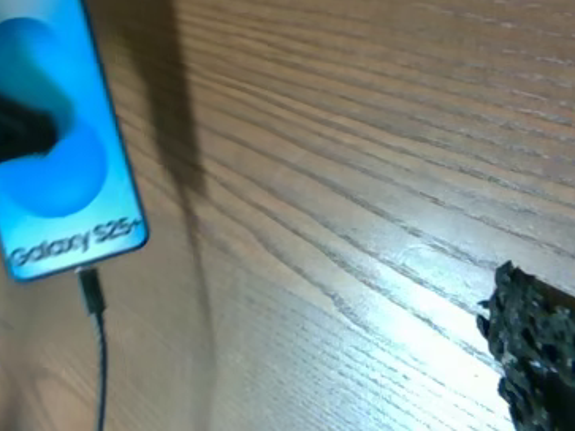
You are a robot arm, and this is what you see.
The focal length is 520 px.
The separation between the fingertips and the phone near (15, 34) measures 20.9 centimetres.
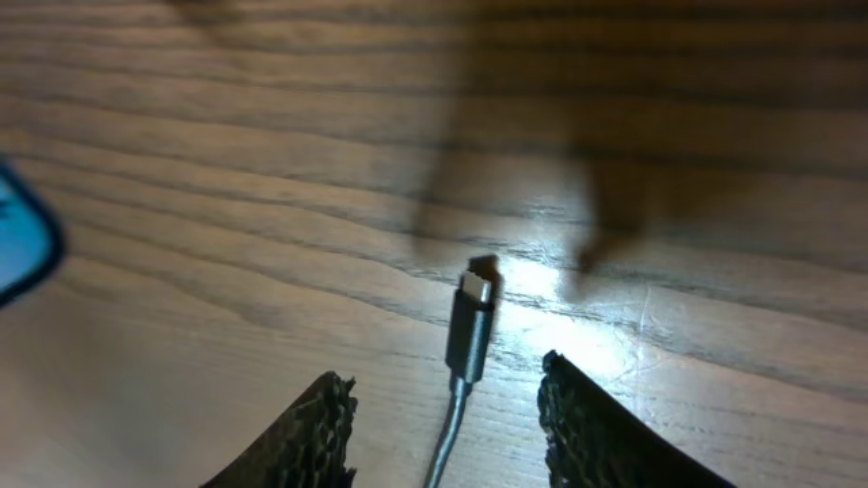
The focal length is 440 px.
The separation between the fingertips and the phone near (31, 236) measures 18.0 centimetres.
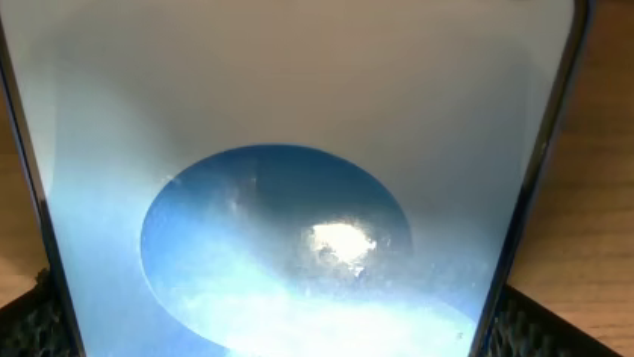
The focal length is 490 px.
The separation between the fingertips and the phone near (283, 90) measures 4.9 centimetres.
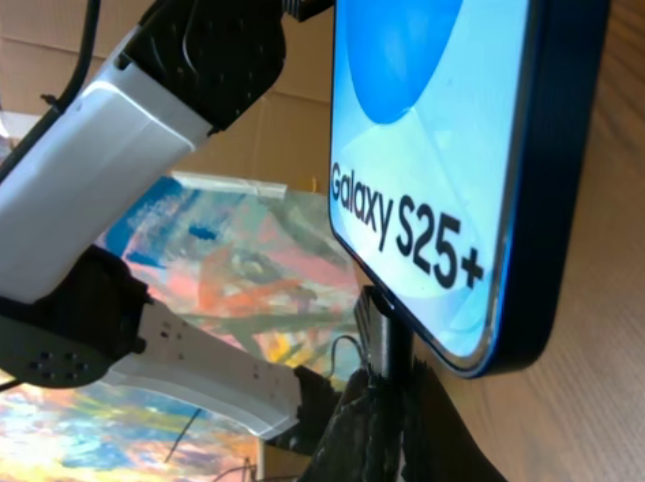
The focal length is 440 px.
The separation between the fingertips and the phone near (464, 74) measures 7.0 centimetres.
